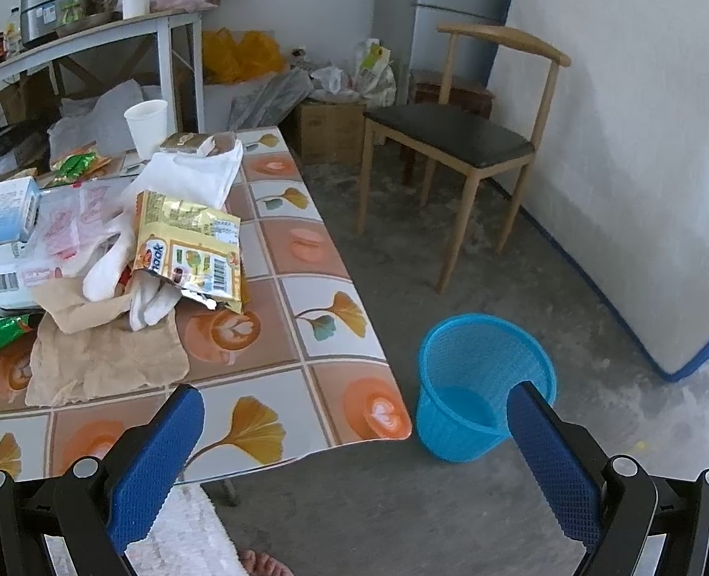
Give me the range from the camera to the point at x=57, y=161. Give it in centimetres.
47.8 cm

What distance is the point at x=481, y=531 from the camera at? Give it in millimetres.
568 mm

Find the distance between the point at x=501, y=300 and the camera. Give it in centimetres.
103.4 cm

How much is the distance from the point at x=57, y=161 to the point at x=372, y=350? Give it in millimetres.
633 mm

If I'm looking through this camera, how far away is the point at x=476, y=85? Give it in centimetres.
128.5 cm

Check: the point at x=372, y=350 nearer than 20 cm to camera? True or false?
False

